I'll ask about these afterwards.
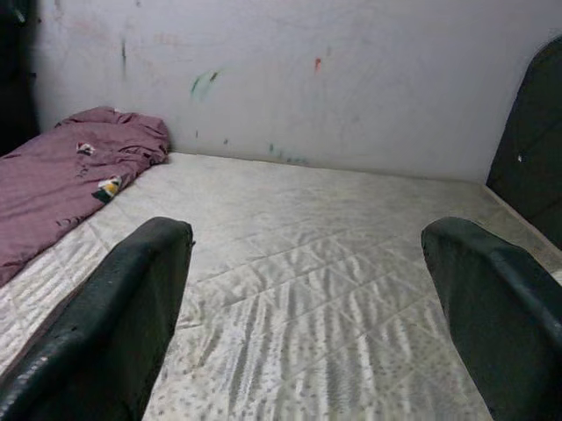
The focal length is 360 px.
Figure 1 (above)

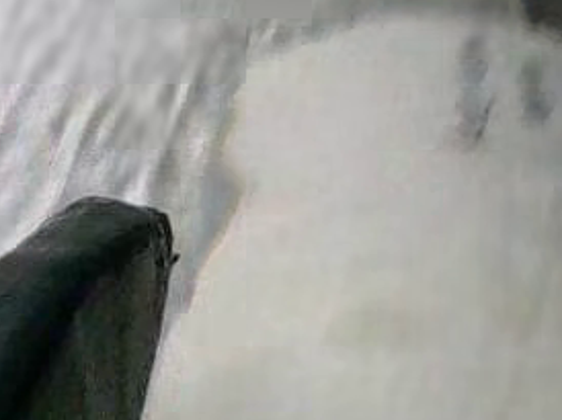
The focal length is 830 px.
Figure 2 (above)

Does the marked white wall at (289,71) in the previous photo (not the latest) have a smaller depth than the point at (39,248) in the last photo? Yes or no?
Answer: no
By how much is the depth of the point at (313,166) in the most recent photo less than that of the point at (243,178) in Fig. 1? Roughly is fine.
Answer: 0.7 m
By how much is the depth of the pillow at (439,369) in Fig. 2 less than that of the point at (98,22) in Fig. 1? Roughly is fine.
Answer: 0.9 m
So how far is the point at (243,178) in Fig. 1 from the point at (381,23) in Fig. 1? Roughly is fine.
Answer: 0.7 m
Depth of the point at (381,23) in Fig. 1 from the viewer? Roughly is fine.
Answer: 1.2 m
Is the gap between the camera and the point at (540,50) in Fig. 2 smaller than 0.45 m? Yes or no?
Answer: no
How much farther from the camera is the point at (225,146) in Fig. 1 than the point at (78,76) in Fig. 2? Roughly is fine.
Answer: 0.6 m
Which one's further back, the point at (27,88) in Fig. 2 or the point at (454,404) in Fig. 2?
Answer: the point at (27,88) in Fig. 2
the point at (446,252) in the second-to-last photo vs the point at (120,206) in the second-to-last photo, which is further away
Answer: the point at (120,206) in the second-to-last photo
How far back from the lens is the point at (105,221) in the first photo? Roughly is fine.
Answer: 0.9 m
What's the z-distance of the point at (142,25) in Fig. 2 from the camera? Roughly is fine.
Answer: 0.9 m
